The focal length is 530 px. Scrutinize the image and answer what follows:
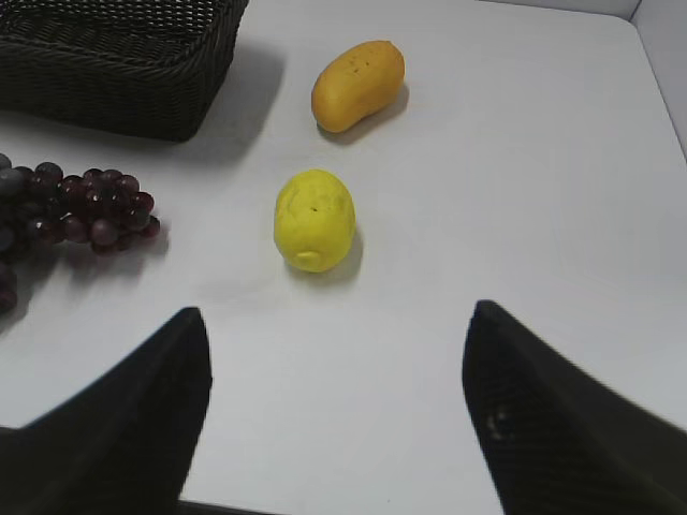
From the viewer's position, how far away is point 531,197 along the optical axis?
434mm

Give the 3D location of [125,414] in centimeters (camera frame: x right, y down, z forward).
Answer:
(-3.2, 2.6, 7.7)

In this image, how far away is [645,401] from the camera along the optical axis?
1.095 ft

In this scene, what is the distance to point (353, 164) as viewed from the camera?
1.483ft

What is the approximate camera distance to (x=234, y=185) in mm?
434

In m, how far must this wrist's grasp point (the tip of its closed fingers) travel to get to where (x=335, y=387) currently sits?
0.222

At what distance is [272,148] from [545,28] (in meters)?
0.346

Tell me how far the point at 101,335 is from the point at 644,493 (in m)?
0.354

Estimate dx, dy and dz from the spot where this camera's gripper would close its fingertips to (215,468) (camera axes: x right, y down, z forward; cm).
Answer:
(-7.3, 10.6, 18.1)

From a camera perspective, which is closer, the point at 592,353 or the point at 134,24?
the point at 592,353

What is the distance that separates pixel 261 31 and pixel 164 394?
0.537 metres

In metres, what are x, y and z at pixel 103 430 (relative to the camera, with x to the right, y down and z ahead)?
(-0.033, 0.026, 0.073)

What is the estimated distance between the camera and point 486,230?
1.354ft

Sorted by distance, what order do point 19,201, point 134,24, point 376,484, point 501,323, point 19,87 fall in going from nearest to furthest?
point 501,323
point 376,484
point 19,201
point 19,87
point 134,24

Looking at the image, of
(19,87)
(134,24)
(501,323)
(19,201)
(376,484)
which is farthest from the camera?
(134,24)

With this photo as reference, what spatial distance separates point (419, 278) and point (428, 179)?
100 mm

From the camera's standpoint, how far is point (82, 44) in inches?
20.70

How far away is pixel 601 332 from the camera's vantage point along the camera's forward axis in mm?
362

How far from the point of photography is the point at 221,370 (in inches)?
13.29

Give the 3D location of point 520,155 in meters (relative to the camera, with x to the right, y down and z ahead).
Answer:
(0.153, -0.073, 0.463)

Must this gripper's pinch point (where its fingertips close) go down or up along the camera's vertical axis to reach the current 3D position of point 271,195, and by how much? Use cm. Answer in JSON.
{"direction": "up", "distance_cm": 6.0}

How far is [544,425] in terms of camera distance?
0.082 m

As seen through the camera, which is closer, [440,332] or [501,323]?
[501,323]

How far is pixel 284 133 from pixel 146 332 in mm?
212

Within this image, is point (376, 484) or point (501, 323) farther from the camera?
point (376, 484)

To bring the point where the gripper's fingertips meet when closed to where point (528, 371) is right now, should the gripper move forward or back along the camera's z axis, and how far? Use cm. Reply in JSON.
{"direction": "back", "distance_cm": 3.2}

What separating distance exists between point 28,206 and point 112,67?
0.366 ft
